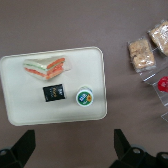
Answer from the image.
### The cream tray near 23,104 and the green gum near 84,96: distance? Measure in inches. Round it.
I'd say 10 in.

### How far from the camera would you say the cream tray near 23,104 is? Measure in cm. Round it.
I'd estimate 51 cm.

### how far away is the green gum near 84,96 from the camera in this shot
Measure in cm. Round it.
Around 42 cm.

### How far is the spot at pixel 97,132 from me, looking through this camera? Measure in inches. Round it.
It's roughly 20 in from the lens.

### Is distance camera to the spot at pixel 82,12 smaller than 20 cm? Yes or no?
no

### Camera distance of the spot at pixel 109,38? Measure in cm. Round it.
I'd estimate 47 cm.

